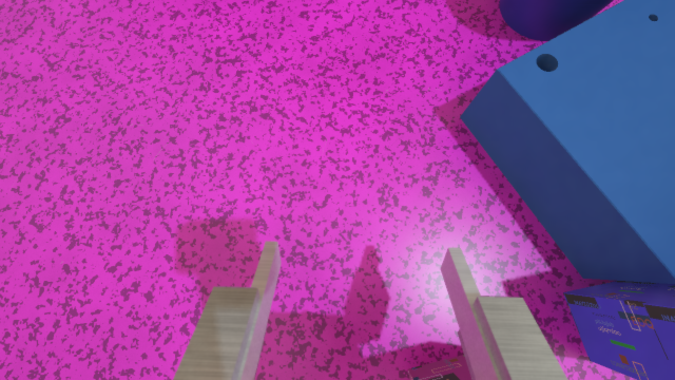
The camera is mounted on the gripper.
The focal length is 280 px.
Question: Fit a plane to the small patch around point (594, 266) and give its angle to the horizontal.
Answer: 90°

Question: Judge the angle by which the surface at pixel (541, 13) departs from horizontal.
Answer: 82°

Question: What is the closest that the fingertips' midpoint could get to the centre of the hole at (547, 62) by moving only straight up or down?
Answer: 6.2 in

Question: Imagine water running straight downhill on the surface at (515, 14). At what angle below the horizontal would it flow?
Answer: 82°

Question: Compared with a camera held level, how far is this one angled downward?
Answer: 75°

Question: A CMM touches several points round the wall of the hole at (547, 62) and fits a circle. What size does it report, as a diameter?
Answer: 0.5 in

